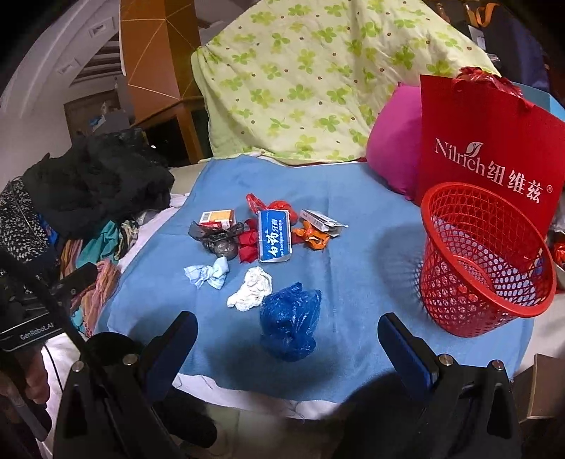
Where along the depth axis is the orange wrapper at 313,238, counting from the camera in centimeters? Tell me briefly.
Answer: Roughly 39.4 cm from the viewpoint.
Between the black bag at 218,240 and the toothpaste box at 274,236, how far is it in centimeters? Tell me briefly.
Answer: About 12.2 cm.
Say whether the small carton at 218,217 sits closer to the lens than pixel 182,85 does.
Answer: yep
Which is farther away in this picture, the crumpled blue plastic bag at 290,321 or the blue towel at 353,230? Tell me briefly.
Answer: The blue towel sits farther back.
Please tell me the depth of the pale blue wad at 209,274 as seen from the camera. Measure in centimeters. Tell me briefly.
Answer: It's 37.0 cm away.
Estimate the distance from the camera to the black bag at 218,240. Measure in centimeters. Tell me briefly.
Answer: About 41.2 cm from the camera.
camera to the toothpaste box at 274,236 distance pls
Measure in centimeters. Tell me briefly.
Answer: It's about 36.8 cm away.
